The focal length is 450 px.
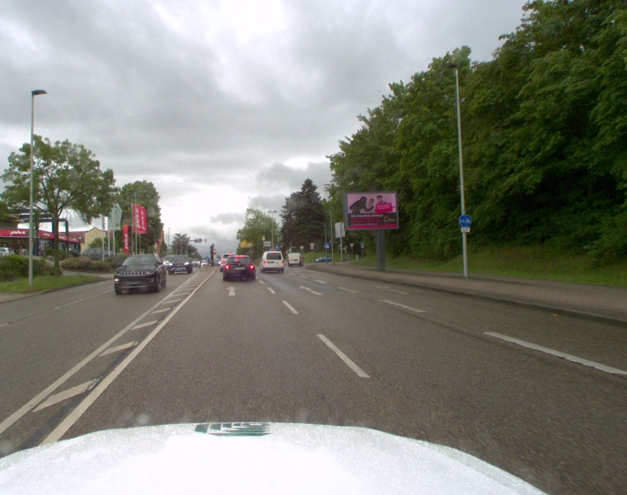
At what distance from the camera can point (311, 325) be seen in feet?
31.6

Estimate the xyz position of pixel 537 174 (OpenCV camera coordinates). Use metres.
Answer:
(9.45, -3.18, 22.32)

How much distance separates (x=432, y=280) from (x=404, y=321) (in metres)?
12.9

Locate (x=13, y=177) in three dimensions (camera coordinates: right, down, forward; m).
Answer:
(-16.99, -3.92, 23.03)

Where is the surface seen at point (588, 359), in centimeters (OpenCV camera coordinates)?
(370, 155, 723)

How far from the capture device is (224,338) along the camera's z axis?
8.07 meters

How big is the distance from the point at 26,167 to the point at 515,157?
2462cm

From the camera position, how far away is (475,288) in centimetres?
1828

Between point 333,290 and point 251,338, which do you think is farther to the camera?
point 333,290

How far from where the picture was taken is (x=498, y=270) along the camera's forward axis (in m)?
27.8

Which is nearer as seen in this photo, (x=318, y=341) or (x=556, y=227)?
(x=318, y=341)

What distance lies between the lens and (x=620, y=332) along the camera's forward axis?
377 inches

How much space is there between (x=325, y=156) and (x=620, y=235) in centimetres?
4155

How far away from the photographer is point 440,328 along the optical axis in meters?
9.80

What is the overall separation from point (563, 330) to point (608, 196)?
51.9 feet

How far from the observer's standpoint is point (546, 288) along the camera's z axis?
1701cm

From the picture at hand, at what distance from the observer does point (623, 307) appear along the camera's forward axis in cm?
1222

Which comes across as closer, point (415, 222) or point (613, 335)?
point (613, 335)

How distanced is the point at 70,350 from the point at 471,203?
93.8 feet

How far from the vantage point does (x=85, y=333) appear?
836cm

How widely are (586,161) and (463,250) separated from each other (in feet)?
48.8

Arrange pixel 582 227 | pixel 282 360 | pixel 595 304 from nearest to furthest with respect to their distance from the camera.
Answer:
pixel 282 360 → pixel 595 304 → pixel 582 227

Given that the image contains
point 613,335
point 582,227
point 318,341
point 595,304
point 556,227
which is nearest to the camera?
point 318,341
